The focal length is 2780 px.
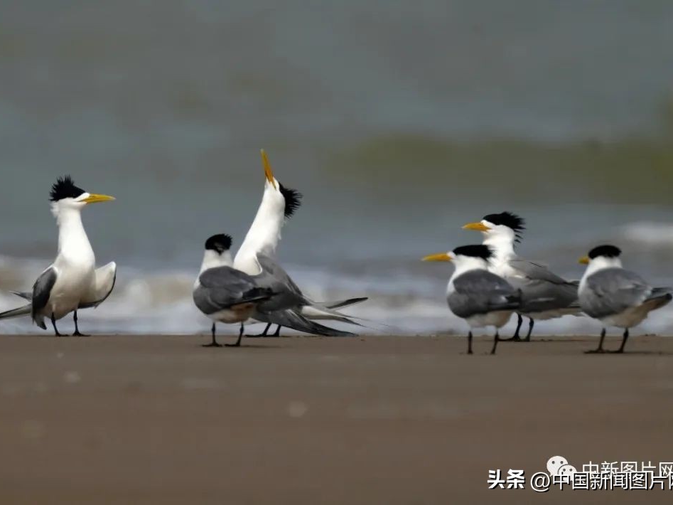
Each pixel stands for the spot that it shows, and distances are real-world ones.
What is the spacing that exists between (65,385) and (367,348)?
4733 millimetres

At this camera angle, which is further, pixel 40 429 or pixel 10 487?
pixel 40 429

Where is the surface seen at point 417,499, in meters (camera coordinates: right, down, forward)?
(0.19, 0.59, 6.66)

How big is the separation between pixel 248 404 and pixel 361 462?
2182 millimetres

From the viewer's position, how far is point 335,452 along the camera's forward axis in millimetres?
7695

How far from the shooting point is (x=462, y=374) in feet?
38.7

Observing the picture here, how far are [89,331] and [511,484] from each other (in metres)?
12.7

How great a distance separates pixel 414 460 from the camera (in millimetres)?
7502

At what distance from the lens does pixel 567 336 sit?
60.5 feet

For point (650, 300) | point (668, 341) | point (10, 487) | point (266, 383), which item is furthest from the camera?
point (668, 341)

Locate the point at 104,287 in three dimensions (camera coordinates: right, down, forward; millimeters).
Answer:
(-1517, 230, 18209)

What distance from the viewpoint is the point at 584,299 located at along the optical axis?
14141 mm

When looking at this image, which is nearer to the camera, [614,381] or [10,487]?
[10,487]

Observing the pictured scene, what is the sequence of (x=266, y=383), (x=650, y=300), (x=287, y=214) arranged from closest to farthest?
1. (x=266, y=383)
2. (x=650, y=300)
3. (x=287, y=214)

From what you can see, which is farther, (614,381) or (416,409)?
(614,381)

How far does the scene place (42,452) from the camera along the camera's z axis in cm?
771

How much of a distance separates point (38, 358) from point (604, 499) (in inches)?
279

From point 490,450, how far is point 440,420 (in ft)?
3.69

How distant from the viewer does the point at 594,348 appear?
1531 centimetres

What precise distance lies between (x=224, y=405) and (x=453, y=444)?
5.82 feet

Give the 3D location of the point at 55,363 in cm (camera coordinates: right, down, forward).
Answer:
(-129, 51, 1280)

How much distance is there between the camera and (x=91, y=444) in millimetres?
7960

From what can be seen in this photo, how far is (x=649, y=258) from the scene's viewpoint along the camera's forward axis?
91.5 ft
